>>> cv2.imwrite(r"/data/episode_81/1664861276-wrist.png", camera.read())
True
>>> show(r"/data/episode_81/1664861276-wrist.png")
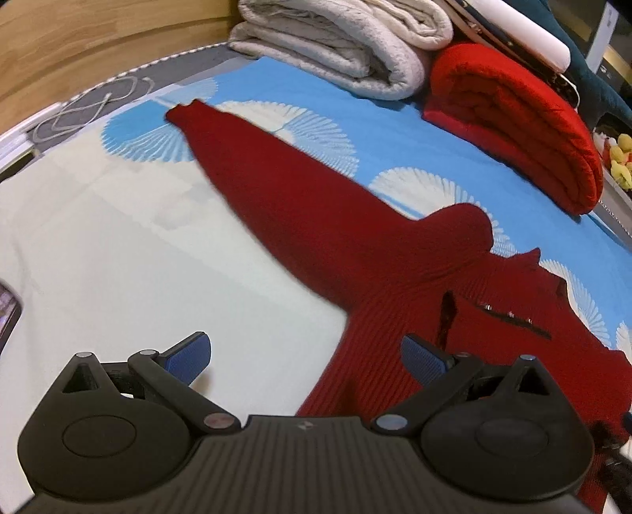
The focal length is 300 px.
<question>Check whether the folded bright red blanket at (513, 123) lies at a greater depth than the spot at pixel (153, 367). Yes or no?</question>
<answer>Yes.</answer>
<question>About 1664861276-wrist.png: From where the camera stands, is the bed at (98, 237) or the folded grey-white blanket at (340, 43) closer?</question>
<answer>The bed.</answer>
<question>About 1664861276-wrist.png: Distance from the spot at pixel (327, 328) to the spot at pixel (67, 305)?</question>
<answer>24 centimetres.</answer>
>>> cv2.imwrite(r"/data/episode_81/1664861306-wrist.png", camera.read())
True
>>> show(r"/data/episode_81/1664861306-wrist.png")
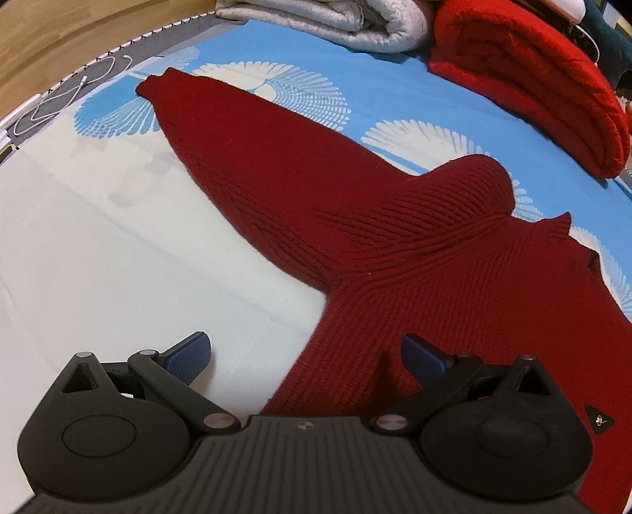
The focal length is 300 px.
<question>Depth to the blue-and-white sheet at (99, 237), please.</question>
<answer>21 centimetres.</answer>
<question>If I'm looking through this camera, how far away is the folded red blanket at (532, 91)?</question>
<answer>40 centimetres.</answer>
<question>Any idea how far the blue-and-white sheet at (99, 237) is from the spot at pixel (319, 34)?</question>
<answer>61 centimetres.</answer>
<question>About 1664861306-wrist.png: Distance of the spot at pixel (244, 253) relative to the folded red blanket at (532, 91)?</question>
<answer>67 centimetres.</answer>
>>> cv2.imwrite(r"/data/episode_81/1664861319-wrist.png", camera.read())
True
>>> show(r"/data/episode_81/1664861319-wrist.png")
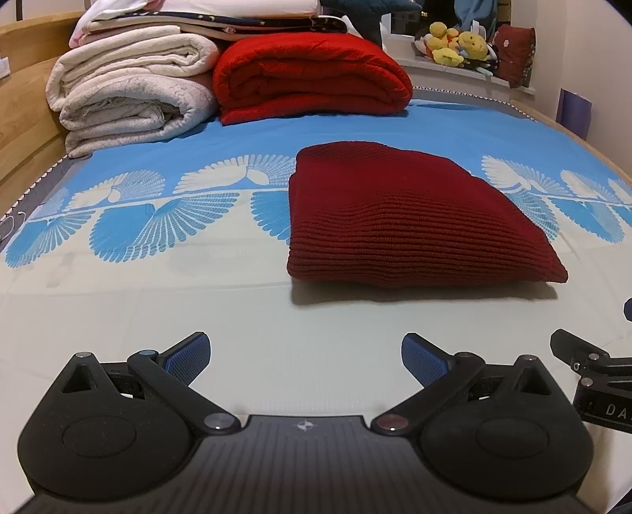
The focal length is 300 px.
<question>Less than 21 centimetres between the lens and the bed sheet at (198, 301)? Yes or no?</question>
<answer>No.</answer>
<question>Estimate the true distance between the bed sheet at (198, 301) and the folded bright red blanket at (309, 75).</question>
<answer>67 centimetres.</answer>
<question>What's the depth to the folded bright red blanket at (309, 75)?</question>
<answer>67 centimetres.</answer>
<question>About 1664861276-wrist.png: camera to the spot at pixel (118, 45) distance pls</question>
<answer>42 centimetres.</answer>
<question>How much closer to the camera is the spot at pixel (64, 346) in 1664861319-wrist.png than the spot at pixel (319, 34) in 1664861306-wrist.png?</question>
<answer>26 centimetres.</answer>
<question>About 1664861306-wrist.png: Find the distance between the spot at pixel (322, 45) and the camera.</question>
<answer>49 centimetres.</answer>
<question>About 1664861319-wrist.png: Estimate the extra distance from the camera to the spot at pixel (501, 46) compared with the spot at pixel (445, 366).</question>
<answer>91 centimetres.</answer>
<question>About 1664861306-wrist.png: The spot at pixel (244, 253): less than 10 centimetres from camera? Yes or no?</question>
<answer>No.</answer>
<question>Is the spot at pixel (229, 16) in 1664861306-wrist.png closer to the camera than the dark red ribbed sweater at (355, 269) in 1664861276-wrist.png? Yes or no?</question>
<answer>No.</answer>
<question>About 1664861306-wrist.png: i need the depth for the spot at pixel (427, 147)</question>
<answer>33 centimetres.</answer>
